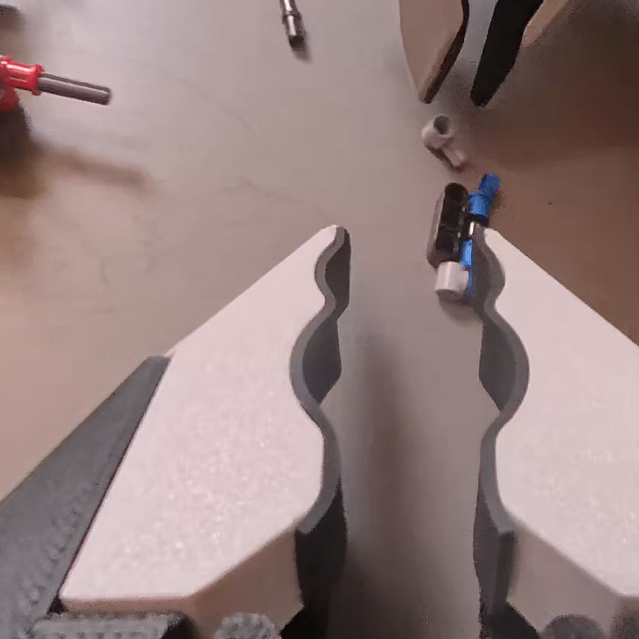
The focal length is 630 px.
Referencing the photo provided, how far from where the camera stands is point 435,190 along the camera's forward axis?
18.1cm

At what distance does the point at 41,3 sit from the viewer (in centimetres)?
18.3

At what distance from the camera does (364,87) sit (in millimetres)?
188

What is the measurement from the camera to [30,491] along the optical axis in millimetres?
81

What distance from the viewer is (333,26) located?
0.193 m

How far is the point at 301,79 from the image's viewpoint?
0.610 feet

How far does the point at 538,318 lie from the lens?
9.9 centimetres
